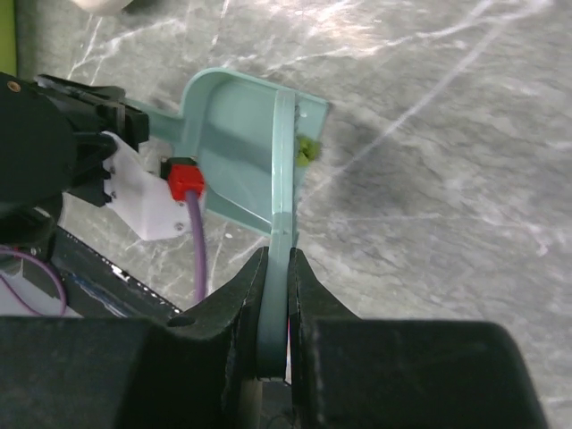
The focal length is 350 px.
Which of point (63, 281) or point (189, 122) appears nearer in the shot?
point (189, 122)

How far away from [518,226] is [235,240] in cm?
26.7

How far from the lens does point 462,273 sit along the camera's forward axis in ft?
1.016

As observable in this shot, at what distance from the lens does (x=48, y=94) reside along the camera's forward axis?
9.20 inches

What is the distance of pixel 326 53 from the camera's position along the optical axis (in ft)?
0.972

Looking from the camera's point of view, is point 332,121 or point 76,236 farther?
point 76,236

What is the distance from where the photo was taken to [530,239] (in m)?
0.283

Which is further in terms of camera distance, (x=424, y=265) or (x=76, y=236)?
(x=76, y=236)

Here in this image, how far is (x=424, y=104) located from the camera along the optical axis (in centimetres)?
28.2

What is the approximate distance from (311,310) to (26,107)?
15.3cm

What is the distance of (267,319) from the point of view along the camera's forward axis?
0.331 feet

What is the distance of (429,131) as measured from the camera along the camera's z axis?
0.939ft

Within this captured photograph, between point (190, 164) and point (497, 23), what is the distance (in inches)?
9.42

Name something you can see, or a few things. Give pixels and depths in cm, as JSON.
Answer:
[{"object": "dustpan", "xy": [237, 152], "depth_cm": 35.3}, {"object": "brush", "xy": [281, 171], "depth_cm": 16.2}]

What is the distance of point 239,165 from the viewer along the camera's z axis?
35.7 centimetres

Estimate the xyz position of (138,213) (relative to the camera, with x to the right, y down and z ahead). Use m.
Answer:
(-0.103, 0.000, 0.234)

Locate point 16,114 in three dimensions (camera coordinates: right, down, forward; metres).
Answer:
(-0.115, -0.041, 0.145)

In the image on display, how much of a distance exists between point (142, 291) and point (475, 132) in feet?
1.386
